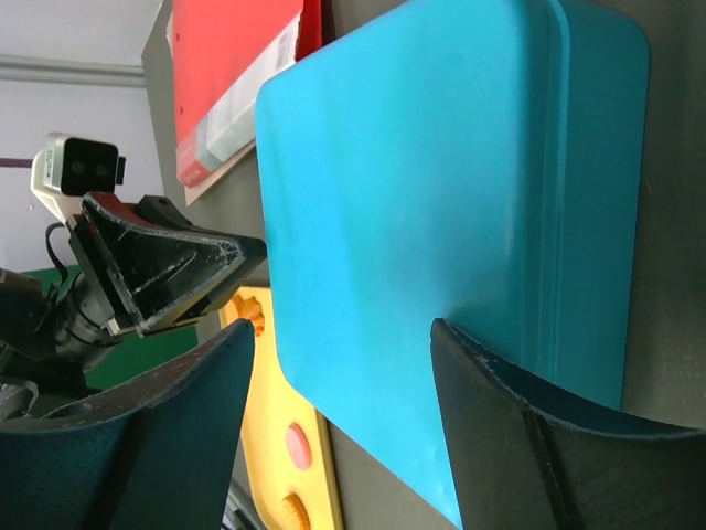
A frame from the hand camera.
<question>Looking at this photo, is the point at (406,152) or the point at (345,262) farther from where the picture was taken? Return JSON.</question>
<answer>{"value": "point at (345,262)"}</answer>
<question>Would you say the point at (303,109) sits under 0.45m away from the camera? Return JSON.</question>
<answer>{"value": true}</answer>
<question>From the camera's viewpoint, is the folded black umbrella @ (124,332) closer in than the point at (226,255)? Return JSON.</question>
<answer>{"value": null}</answer>
